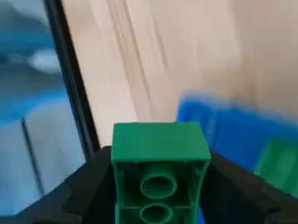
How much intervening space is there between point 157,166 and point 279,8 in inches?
5.76

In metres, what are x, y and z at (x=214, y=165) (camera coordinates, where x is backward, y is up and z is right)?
(-0.085, -0.016, 0.020)

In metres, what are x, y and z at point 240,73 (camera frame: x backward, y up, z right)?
(-0.197, 0.028, 0.065)

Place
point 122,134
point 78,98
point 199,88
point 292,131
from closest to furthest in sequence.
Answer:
point 122,134, point 292,131, point 199,88, point 78,98

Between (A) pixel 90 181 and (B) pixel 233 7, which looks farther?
(B) pixel 233 7

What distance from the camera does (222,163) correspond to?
0.087 meters

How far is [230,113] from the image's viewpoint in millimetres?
162

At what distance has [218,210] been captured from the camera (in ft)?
0.266

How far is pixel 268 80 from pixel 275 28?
0.034m

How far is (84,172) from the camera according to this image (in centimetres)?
7.5

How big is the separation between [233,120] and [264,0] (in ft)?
0.281

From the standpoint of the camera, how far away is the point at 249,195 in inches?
2.63

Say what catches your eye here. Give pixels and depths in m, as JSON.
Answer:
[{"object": "green brick", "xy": [159, 186], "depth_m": 0.095}]

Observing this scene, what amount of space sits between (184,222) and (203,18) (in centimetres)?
15.7

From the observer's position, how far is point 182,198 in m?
0.098

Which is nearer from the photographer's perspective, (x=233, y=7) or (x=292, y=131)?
(x=292, y=131)

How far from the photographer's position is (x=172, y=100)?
0.773 ft

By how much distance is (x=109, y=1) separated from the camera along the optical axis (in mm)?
274
